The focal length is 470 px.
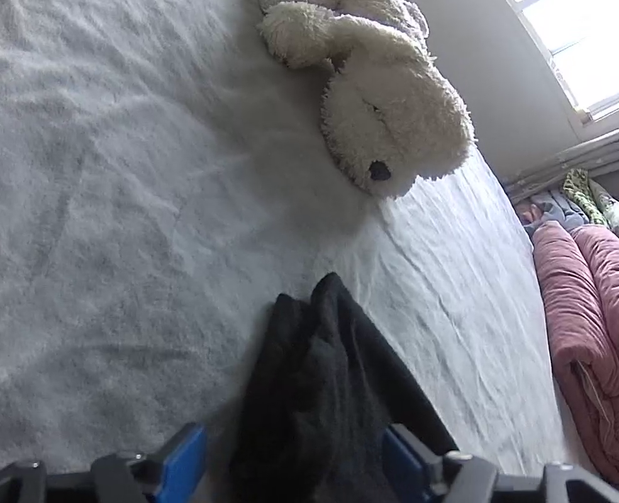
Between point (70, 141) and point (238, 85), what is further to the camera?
point (238, 85)

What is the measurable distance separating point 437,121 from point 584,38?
7.909 feet

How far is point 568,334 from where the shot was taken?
2.764 feet

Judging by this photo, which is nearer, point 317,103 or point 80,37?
point 80,37

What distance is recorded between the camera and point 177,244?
183 mm

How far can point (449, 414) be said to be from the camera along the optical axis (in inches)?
12.93

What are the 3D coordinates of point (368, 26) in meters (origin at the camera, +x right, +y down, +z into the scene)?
(0.045, -0.173, 0.329)

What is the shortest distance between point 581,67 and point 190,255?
2.639 m

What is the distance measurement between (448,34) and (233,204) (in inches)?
90.87

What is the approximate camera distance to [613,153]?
1.923 m

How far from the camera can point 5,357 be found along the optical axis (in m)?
0.106

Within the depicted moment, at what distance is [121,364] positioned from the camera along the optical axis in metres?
0.137

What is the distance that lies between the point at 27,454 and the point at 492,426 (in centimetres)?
40.0

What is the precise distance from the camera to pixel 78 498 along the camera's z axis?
79 mm

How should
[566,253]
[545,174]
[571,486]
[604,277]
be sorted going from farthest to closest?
[545,174], [566,253], [604,277], [571,486]

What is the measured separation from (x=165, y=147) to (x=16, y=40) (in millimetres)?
87

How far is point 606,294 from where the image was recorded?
0.892m

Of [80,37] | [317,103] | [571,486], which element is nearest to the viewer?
[571,486]

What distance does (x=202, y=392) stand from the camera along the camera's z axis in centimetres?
15.8

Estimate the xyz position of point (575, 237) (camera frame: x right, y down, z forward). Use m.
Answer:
(0.777, -0.066, 1.225)

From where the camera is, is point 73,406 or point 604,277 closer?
point 73,406

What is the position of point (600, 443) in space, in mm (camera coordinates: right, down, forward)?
(667, 403, 848)
